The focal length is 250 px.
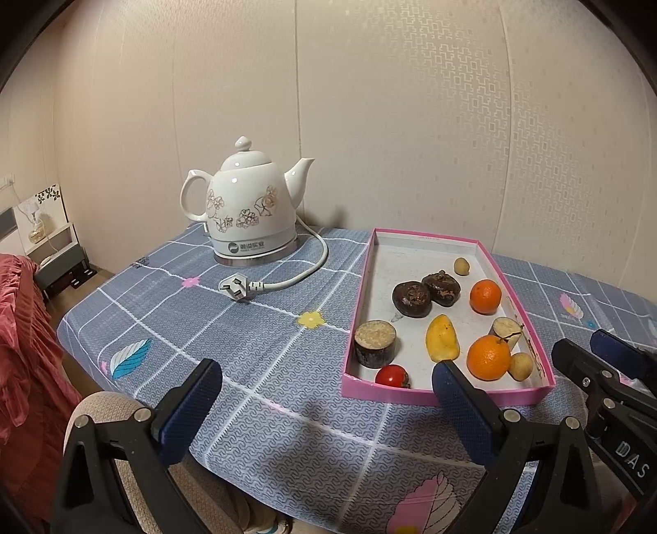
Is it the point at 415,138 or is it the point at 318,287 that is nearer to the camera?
the point at 318,287

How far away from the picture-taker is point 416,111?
13.25 inches

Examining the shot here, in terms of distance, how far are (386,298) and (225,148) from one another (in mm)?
481

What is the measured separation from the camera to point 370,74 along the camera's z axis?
32.4cm

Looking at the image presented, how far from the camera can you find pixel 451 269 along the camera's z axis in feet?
1.10

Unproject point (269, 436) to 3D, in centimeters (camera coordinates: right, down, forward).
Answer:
(-4.0, 10.4, 14.9)

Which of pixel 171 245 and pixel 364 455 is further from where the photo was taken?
pixel 171 245

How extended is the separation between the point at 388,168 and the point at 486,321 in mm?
307

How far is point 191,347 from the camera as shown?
21.2 centimetres

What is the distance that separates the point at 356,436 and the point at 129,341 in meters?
0.25

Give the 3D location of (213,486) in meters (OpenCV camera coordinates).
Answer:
(-0.078, 0.139, 0.120)

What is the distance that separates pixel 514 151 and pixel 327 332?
43.3 centimetres

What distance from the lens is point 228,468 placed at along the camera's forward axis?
12.6 cm

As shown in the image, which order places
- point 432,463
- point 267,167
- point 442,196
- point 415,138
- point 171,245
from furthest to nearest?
point 171,245, point 442,196, point 415,138, point 267,167, point 432,463

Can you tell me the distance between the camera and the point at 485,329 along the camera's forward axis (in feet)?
0.74

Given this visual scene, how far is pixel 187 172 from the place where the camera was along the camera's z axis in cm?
53.5

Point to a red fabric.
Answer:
[24, 349]

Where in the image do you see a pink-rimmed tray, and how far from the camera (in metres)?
(410, 396), 0.154 metres

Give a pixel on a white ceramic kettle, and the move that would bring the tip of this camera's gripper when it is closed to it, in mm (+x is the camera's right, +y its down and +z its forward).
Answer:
(251, 205), offset (-103, -145, 192)

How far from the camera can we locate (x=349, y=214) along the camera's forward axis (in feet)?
1.55
